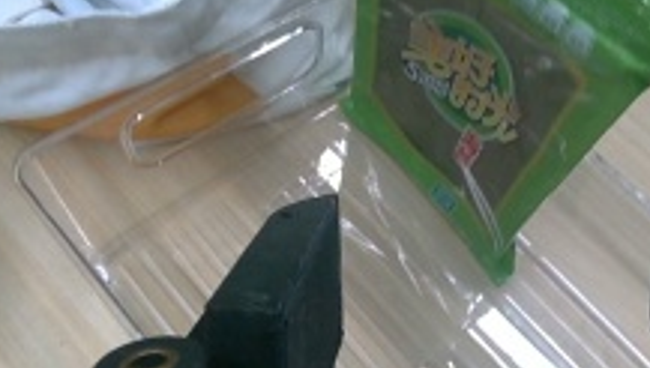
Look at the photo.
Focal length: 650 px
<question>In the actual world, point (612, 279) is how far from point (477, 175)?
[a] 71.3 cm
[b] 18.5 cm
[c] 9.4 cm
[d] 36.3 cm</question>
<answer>c</answer>
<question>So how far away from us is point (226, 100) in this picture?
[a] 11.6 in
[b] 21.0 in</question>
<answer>a</answer>
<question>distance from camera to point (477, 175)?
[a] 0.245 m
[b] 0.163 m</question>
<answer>a</answer>
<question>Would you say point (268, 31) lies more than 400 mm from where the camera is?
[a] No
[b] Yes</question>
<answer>a</answer>
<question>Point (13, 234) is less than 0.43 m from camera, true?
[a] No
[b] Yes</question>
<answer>b</answer>
